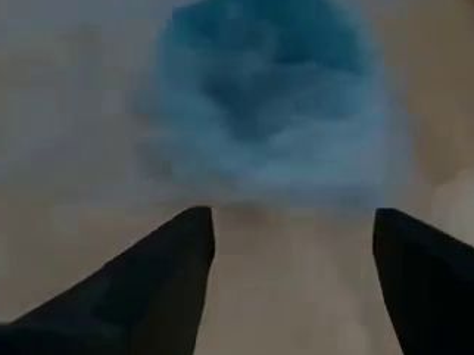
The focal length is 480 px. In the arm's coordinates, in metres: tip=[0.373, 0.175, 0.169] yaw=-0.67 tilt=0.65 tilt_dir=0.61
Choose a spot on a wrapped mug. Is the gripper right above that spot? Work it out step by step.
Wrapped mug: at (265, 84)
Spot straight below the gripper: (196, 253)
Error right in the picture ≈ 0.041 m
Error up in the picture ≈ 0.106 m
Picture right, in the arm's axes = (cos(yaw), sin(yaw)) = (cos(-0.67), sin(-0.67)) = (0.784, -0.621)
Picture up, in the arm's axes = (-sin(yaw), cos(yaw)) = (0.621, 0.784)
Move = error right × picture right + error up × picture up = 0.041 × (0.784, -0.621) + 0.106 × (0.621, 0.784) = (0.098, 0.058) m
New position = tip + move = (0.373, 0.175) + (0.098, 0.058) = (0.471, 0.233) m
Length of the move = √(0.098² + 0.058²) = 0.114 m
Lined up (within 0.02 m)? 0.114 ≥ 0.02, so no
